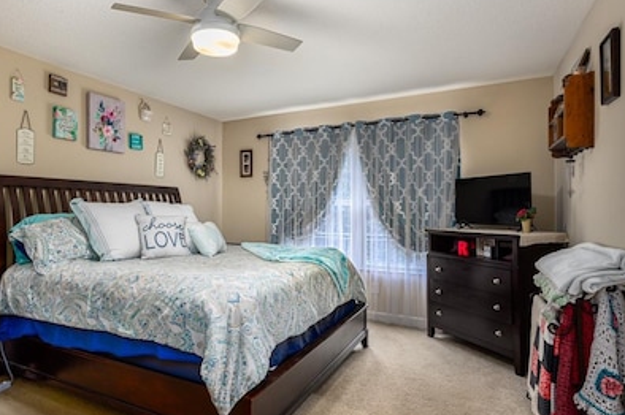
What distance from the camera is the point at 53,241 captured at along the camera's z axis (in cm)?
244

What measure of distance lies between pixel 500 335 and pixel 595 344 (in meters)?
1.44

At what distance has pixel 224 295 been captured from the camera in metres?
1.84

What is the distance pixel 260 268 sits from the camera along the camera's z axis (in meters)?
2.52

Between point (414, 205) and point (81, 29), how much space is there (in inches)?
135

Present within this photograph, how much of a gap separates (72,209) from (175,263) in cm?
104

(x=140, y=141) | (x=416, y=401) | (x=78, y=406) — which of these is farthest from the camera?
(x=140, y=141)

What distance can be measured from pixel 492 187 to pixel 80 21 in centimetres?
358

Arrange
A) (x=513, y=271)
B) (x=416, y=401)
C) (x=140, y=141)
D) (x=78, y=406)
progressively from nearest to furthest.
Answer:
(x=78, y=406), (x=416, y=401), (x=513, y=271), (x=140, y=141)

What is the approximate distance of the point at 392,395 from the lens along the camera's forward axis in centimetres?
270

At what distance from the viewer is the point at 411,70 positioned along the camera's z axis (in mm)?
3643

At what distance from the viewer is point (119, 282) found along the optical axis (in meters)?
2.06

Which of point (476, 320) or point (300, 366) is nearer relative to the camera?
point (300, 366)

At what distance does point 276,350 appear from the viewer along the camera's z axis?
6.90ft

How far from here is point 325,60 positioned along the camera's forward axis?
10.9 feet

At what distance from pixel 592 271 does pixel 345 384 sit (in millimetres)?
1639

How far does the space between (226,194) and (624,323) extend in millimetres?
4241

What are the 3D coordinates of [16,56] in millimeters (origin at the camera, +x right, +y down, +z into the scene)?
(-2352, -1204, 2734)

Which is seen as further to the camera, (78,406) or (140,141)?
(140,141)

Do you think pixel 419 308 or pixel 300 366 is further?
pixel 419 308

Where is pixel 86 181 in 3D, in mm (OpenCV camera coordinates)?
(-2109, -244, 3310)

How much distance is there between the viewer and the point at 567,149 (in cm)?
289

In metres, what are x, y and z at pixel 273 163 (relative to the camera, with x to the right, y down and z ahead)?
(-0.54, -0.55, 4.88)
